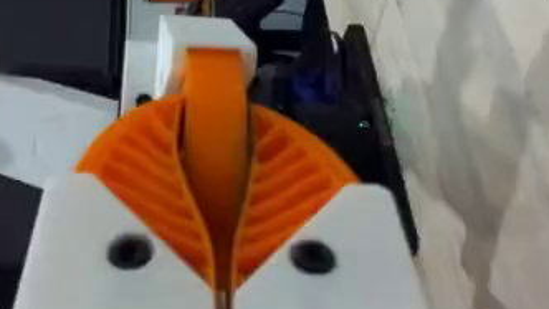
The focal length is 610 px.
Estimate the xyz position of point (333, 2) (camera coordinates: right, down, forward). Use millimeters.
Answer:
(57, -149, 587)

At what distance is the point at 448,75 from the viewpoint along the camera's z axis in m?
0.38

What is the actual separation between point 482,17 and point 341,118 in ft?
0.48

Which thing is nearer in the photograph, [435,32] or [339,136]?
[435,32]

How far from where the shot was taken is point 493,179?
1.119 feet

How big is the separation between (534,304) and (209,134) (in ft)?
0.75

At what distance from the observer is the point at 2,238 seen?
2.12 m

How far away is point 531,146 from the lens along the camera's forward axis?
309mm

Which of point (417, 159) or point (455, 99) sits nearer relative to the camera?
point (455, 99)

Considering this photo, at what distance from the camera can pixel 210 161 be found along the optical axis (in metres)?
0.14

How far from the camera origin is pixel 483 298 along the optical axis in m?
0.36

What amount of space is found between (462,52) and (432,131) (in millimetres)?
61

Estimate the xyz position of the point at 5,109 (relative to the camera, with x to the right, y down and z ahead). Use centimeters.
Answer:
(-15.4, -2.5, 33.2)

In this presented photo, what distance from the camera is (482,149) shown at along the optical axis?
1.149ft

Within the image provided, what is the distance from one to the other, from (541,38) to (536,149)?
5.3cm

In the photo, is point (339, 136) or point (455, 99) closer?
point (455, 99)

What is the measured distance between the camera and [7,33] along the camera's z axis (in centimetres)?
269.6

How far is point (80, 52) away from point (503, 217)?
8.825 ft

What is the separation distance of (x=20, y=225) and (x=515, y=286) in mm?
2113

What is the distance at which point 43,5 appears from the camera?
9.136 ft

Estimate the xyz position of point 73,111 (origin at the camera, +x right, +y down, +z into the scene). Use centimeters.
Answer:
(-11.2, -2.4, 32.6)
